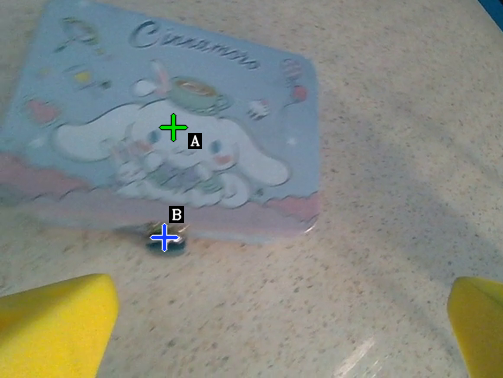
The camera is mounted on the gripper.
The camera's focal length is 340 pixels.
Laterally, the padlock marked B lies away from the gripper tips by 7.8 cm left.
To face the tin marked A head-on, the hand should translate 6.3 cm left and 0.6 cm up.
